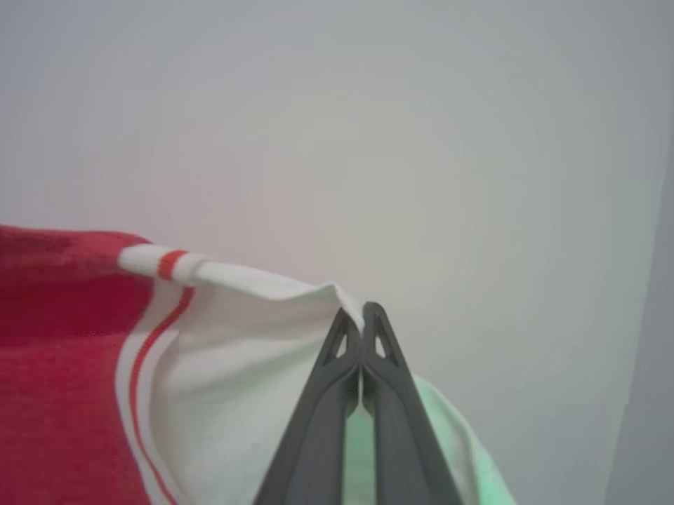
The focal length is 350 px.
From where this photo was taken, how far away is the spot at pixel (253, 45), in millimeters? 280 millimeters
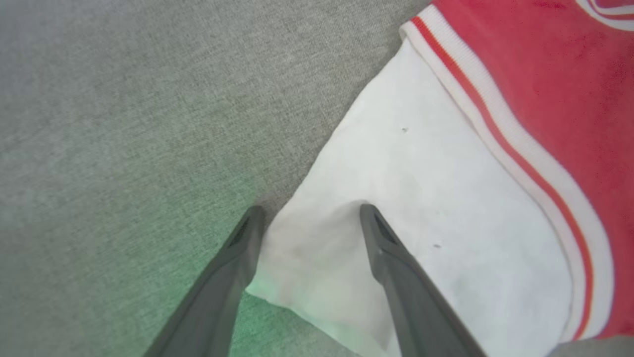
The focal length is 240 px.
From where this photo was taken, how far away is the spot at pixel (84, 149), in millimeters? 100 millimeters
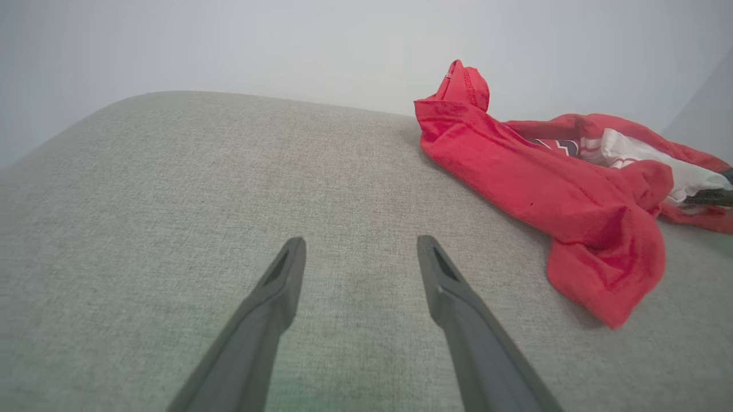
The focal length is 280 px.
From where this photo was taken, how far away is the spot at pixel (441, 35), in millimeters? 483 millimeters
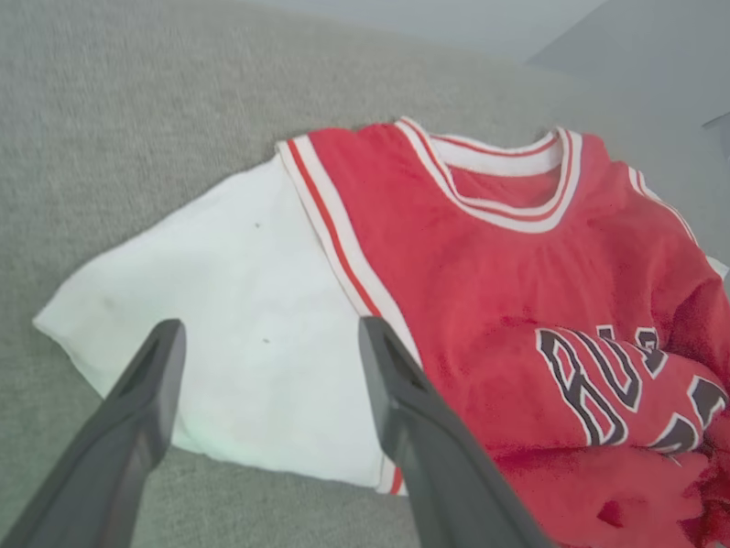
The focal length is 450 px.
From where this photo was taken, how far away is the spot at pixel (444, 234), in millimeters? 251 millimeters
